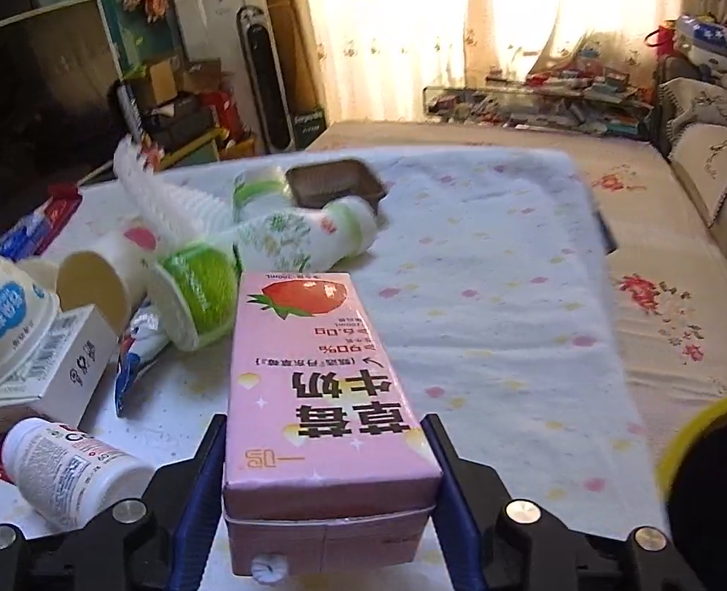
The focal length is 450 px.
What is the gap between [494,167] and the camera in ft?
1.230

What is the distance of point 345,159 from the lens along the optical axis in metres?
0.376

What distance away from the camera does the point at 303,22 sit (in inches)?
96.86

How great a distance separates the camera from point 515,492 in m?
0.168

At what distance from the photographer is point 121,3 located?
1.764m

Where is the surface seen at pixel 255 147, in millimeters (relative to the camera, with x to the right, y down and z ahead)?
(-598, -848, 2399)

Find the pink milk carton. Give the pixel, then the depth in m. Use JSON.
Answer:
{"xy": [329, 393], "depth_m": 0.113}

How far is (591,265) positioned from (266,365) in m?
0.277

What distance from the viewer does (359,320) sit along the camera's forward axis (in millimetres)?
151

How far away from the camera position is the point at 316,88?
2701 mm

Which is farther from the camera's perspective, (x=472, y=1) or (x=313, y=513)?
(x=472, y=1)

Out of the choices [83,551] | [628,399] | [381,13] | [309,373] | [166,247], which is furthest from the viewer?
[381,13]

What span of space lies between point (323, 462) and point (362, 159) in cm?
35.3

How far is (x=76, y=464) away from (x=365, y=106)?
2897mm

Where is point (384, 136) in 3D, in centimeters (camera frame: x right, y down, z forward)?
(11.9, -82.6, 224.0)

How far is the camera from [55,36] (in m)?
1.347

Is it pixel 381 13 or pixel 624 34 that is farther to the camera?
pixel 381 13

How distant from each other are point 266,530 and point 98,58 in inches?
88.85
